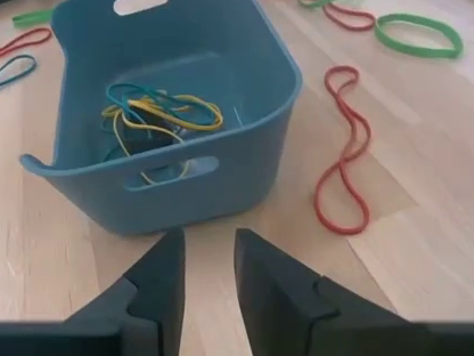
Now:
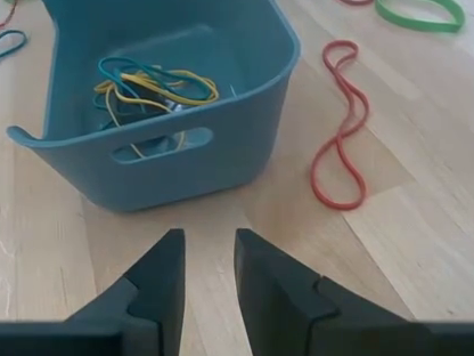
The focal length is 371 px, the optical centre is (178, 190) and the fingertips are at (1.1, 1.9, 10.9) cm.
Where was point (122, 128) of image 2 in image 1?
[132, 157]
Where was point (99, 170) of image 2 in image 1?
[108, 197]
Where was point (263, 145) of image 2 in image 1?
[267, 172]
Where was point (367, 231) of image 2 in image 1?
[371, 256]
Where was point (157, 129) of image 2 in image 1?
[166, 158]
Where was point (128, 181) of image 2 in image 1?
[136, 207]
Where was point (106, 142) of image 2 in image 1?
[116, 170]
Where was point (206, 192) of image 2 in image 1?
[212, 216]
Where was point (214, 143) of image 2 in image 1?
[220, 170]
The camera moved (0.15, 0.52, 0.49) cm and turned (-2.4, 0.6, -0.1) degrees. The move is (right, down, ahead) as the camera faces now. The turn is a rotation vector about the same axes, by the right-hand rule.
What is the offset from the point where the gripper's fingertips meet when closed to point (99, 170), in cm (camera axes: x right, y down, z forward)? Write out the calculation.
Match in image 1: (108, 197)
Lens distortion: small
With the camera's turn undone = (108, 197) rotated by (2.4, -0.6, 0.1) degrees = (104, 181)
Disparity in y = 181 - 170 = 11 px
Pixels from centre = 181 - 190 = -9 px
Depth = (focal length * move down - pixels from centre * move ahead) / disparity = (371 * 0.52 - (-9) * 0.49) / 11 = (192.92 - (-4.41)) / 11 = 197.33 / 11 = 17.9 cm
Right of the camera = (x - centre x) * depth / focal length = (99 - 178) * 17.9 / 371 = -3.8 cm
Down from the camera = (y - centre y) * depth / focal length = (170 - 190) * 17.9 / 371 = -1.0 cm
From the fingertips = (right, down, depth) - fingertips = (-3.8, -1.0, 17.9) - (1.1, 1.9, 10.9) = (-4.9, -2.9, 7.0) cm
Is that point where the fingertips would close? no
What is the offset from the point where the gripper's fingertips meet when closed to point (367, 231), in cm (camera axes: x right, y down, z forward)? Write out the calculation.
Match in image 1: (371, 256)
Lens distortion: small
With the camera's turn undone = (371, 256) rotated by (2.4, -0.6, 0.1) degrees = (365, 240)
Disparity in y = 240 - 231 = 9 px, too small to triangulate
Depth by eye: about 19.0 cm
Right of the camera = (x - centre x) * depth / focal length = (367 - 178) * 19.0 / 371 = 9.7 cm
Down from the camera = (y - centre y) * depth / focal length = (231 - 190) * 19.0 / 371 = 2.1 cm
From the fingertips = (right, down, depth) - fingertips = (9.7, 2.1, 19.0) - (1.1, 1.9, 10.9) = (8.6, 0.2, 8.1) cm
Is that point where the fingertips would close? no
